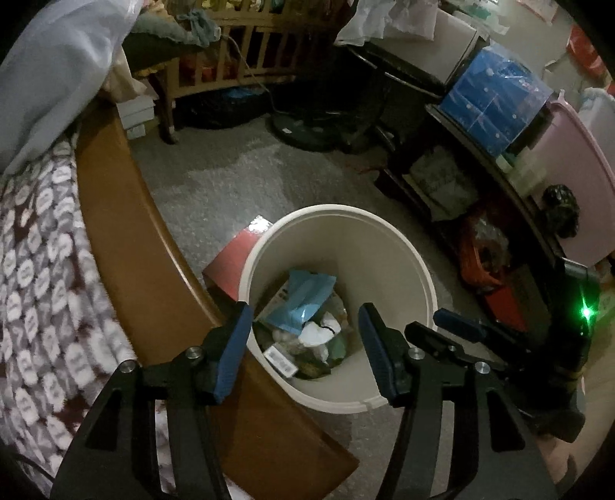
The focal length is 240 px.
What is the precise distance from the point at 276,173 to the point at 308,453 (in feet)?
2.849

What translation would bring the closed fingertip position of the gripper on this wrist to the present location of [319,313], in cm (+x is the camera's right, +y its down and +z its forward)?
(3.0, 7.8, 29.6)

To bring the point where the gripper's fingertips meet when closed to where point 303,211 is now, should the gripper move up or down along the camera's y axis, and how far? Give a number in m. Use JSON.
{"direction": "up", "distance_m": 0.086}

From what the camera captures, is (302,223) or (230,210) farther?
(230,210)

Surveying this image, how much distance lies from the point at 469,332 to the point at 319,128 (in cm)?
108.1

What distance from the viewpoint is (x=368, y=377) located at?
0.991ft

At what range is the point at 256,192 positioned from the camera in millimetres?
792

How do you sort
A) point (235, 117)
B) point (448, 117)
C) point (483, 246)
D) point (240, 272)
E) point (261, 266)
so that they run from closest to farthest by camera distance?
point (261, 266) < point (240, 272) < point (448, 117) < point (483, 246) < point (235, 117)

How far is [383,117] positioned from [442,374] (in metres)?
1.304

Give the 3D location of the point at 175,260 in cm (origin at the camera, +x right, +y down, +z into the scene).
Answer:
(-9.3, 0.6, 15.3)

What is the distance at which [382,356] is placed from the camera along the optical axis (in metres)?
0.083

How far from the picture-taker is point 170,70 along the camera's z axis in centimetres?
53.8

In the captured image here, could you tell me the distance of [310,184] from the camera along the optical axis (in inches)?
34.53

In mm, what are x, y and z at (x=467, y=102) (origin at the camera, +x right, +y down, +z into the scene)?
(546, -495, 529)

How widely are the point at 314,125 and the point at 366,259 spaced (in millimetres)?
888

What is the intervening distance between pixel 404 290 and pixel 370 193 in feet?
2.236

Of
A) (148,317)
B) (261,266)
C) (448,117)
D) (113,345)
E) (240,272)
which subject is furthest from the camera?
(448,117)

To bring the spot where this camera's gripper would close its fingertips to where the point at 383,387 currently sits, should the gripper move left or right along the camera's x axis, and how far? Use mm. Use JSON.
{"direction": "right", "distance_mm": 30}

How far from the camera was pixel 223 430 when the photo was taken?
0.107 meters

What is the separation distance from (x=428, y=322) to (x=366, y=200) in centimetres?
70.4

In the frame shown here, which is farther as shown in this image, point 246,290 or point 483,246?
point 483,246

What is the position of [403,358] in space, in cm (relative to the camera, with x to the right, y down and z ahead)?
(3.7, 4.0, 7.7)

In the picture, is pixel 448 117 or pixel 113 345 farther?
pixel 448 117

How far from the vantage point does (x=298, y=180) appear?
34.27 inches

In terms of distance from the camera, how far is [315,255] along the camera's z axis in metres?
0.422

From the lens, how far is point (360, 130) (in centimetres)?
103.4

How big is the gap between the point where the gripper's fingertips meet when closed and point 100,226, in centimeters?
17.9
